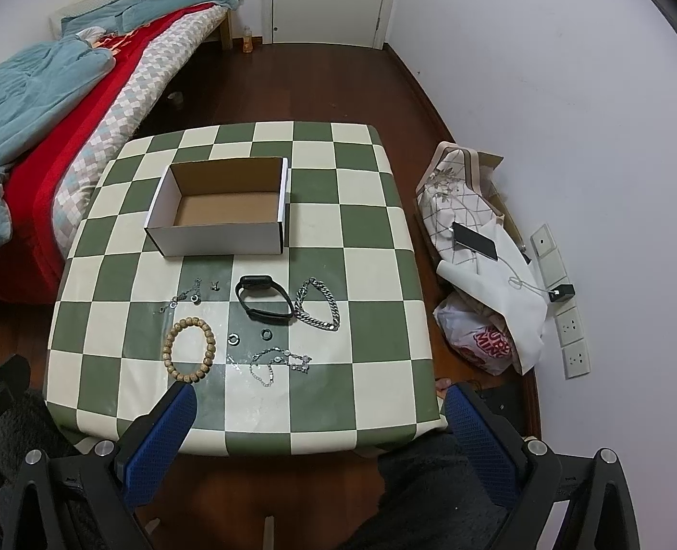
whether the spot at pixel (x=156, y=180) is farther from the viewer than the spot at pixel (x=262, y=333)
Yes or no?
yes

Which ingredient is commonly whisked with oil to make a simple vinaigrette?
Vinegar.

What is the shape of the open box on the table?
The open box is rectangular.

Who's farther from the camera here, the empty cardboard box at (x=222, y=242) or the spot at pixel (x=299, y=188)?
spot at pixel (x=299, y=188)

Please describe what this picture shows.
The picture shows an open box, a black wristband, a beaded bracelet and several silver-coloured pieces of jewellery on a table with a green and cream checkered covering, with a bed to the left and bags on the floor against the wall to the right.

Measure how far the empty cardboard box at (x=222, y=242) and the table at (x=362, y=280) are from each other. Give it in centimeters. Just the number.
18.1

